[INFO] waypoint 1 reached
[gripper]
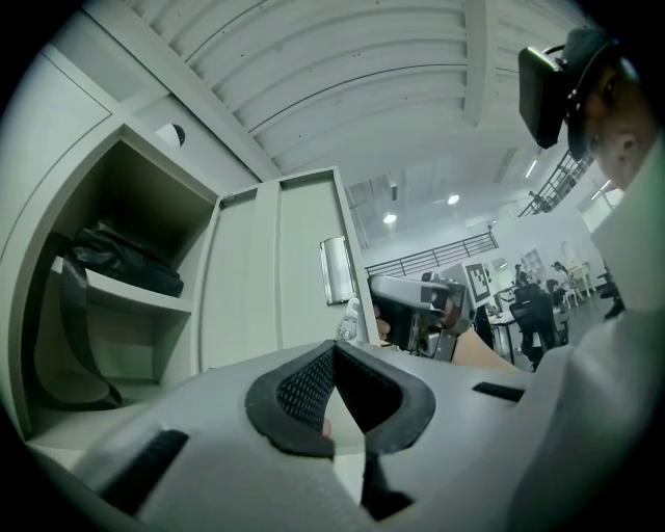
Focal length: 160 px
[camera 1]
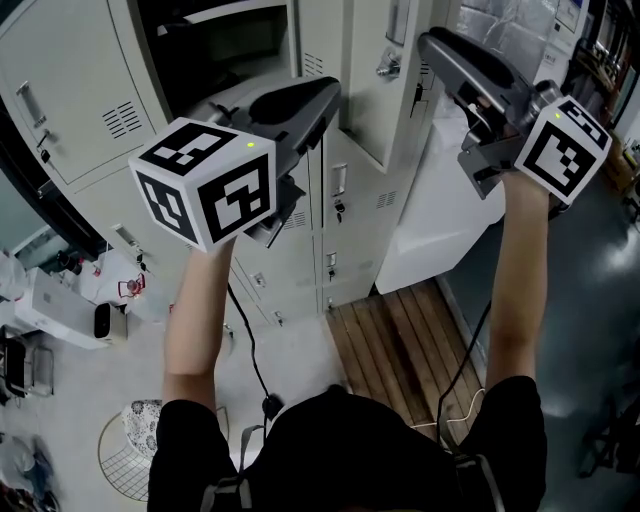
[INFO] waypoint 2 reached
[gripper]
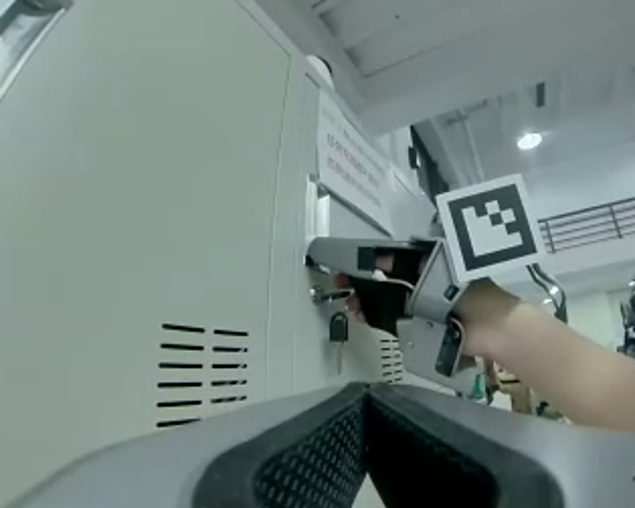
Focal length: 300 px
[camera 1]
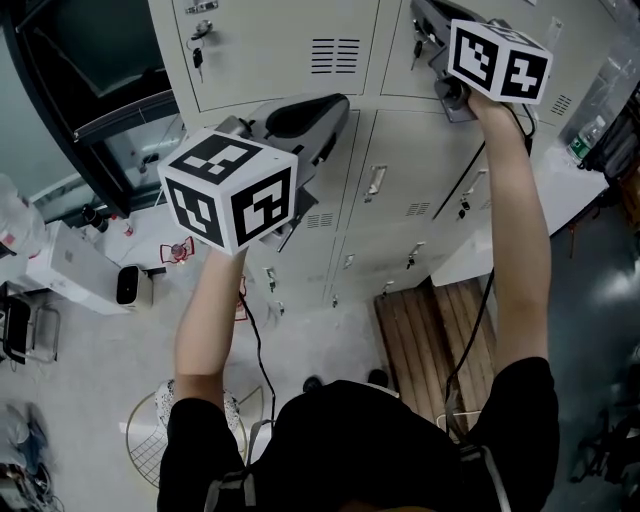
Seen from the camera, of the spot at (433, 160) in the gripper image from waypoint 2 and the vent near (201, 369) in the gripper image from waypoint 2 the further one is the spot at (433, 160) in the gripper image from waypoint 2.
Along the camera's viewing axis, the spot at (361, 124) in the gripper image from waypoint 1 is 99.4 cm out.
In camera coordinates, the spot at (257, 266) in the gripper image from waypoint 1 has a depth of 21.4 cm.
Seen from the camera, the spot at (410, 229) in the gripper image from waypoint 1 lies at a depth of 602.2 cm.
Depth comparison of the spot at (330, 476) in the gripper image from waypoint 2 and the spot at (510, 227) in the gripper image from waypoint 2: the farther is the spot at (510, 227) in the gripper image from waypoint 2.
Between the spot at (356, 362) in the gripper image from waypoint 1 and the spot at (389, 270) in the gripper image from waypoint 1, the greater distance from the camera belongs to the spot at (389, 270) in the gripper image from waypoint 1.
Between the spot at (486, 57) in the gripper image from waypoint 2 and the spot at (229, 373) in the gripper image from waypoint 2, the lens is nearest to the spot at (229, 373) in the gripper image from waypoint 2.
